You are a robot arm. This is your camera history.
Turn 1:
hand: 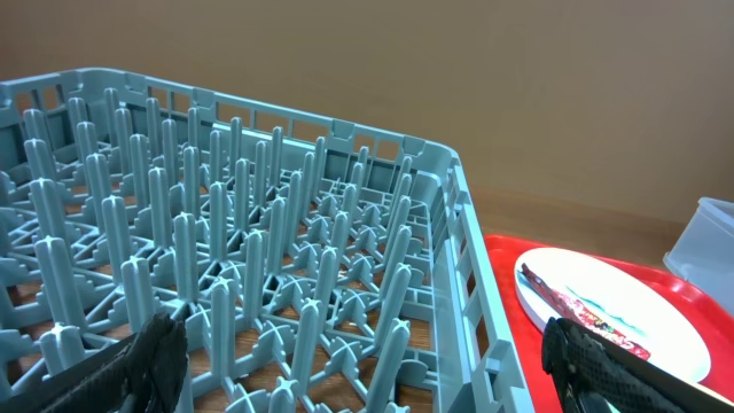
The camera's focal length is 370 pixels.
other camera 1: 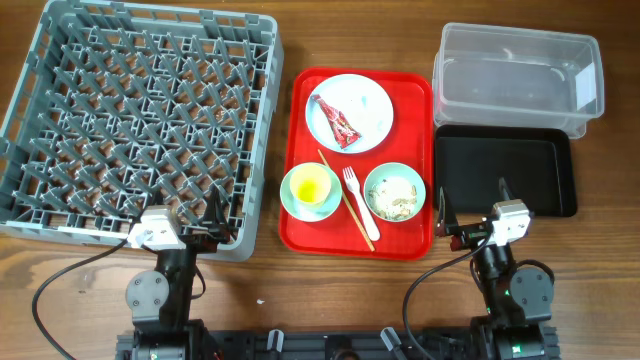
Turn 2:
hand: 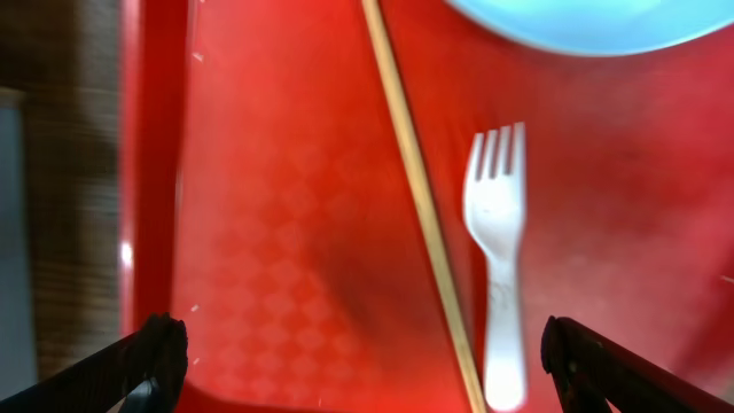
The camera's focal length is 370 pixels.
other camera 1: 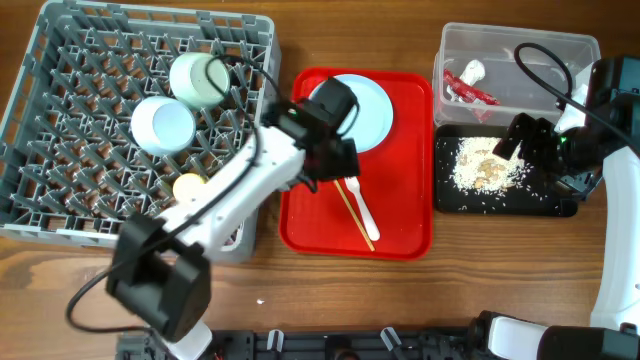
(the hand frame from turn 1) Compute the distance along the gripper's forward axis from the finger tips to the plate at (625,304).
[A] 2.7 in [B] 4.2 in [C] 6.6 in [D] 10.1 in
D
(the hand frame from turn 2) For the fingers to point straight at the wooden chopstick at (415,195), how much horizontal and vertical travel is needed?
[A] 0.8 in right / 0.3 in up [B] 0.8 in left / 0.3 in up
A
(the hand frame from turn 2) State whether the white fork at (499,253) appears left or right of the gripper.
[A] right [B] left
A
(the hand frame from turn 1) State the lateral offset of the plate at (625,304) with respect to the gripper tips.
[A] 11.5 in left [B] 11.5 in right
B
